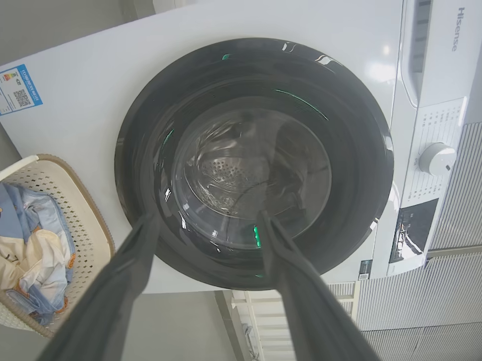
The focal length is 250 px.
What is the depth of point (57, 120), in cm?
42.1
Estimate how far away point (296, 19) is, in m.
0.320
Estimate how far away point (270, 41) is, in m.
0.316
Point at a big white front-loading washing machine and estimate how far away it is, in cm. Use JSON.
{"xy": [228, 109], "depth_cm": 39.8}
